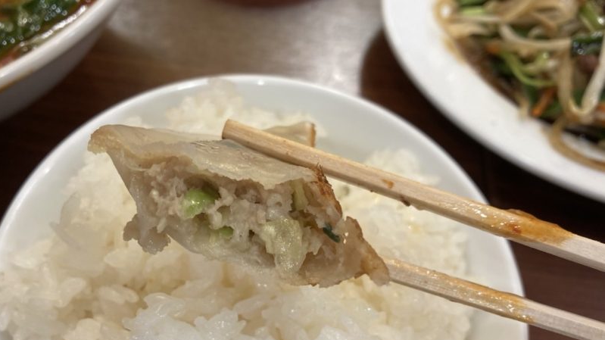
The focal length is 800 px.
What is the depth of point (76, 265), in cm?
17.5
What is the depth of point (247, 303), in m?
0.173
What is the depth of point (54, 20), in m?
0.200
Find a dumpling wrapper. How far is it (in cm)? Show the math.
Pixel: (236, 204)
Edge pixels: (88, 145), (386, 268)
Apparent size = √((386 − 88)² + (268 − 145)²) = 322 px
Actual size ≈ 6.0 cm
Depth = focal length × actual size ÷ apparent size = 800 × 6.0 ÷ 322 = 14.9 cm
